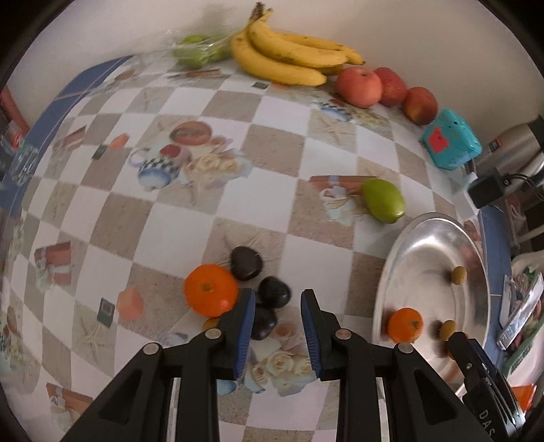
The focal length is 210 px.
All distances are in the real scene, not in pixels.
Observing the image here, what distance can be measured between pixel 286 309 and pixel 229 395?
9.3 centimetres

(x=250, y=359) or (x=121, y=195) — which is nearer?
(x=250, y=359)

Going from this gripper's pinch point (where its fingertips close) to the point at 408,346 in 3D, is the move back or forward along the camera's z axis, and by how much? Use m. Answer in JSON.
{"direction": "back", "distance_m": 0.066}

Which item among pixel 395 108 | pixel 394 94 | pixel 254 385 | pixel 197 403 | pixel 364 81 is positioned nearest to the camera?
pixel 197 403

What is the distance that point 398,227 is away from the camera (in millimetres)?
207

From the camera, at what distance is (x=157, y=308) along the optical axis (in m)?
0.150

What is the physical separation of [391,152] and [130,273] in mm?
339

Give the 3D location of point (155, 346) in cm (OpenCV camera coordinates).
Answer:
(-4.5, 4.0, 6.1)

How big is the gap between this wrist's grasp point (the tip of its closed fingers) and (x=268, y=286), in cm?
2.2

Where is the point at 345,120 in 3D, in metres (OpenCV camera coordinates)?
(0.096, -0.162, 0.242)

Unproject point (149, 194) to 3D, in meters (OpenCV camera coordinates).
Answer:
(-0.125, -0.045, 0.177)

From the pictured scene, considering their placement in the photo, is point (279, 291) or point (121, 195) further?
point (121, 195)

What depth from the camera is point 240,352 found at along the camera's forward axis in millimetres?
69

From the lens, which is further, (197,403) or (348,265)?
(348,265)

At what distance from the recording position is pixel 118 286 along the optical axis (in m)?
0.148

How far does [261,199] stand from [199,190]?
6.0cm

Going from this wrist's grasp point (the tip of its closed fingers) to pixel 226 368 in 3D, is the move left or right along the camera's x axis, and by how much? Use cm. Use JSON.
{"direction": "left", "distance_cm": 1.7}

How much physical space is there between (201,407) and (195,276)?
10.5 cm

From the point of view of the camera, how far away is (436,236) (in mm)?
200

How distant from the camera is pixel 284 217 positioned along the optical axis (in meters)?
0.190

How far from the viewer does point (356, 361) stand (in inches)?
2.38

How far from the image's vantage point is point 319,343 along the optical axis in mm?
75

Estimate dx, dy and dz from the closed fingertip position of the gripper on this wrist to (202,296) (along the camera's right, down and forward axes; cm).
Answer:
(-4.9, 0.4, 0.1)

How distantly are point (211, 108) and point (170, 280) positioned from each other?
0.685 ft

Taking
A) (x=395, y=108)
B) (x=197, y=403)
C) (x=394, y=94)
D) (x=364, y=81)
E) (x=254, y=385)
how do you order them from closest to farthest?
(x=197, y=403)
(x=254, y=385)
(x=364, y=81)
(x=394, y=94)
(x=395, y=108)

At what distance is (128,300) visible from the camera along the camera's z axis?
0.146 metres

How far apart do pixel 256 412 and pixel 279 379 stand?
41 mm
